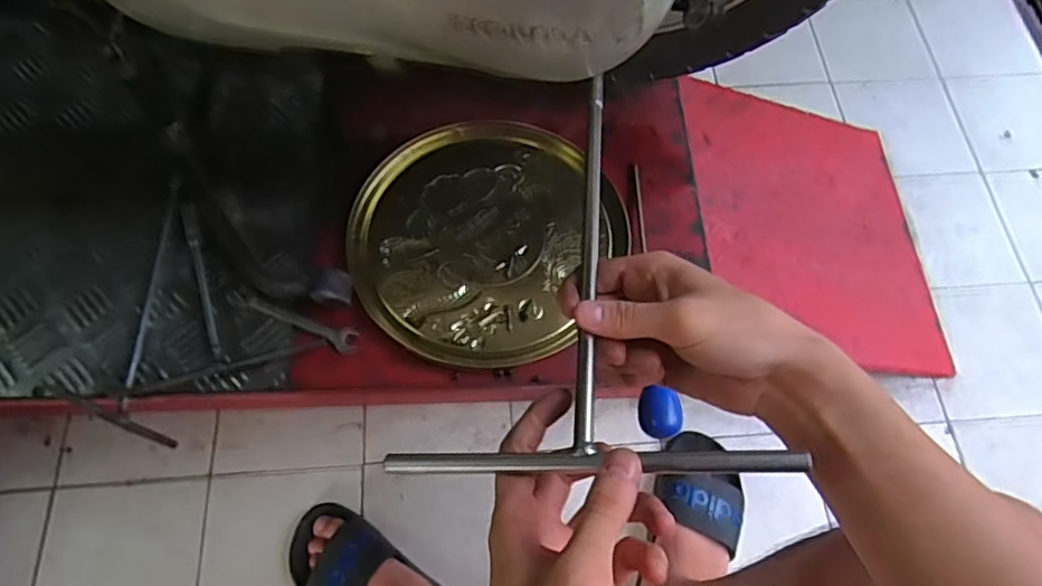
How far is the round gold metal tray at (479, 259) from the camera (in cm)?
62.1
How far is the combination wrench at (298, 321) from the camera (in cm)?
58.3
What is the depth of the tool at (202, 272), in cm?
59.4
